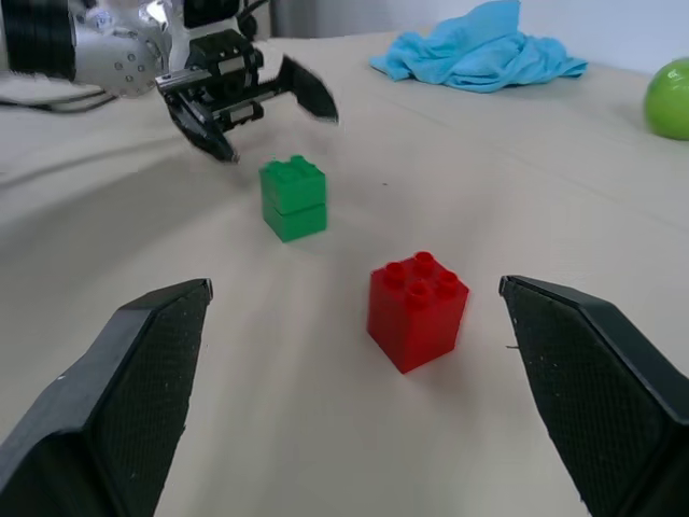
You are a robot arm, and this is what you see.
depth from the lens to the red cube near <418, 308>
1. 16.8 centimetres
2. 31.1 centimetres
1. 16.8 centimetres
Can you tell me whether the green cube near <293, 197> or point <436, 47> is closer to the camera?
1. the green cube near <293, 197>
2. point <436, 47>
1. the green cube near <293, 197>
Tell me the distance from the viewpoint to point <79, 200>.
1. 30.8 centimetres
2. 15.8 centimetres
1. 30.8 centimetres
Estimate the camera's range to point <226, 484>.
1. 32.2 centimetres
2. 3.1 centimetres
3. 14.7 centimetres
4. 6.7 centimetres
3. 14.7 centimetres
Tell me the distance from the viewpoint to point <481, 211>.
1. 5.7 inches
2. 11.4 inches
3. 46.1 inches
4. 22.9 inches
2. 11.4 inches
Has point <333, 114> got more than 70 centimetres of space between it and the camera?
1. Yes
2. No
2. No
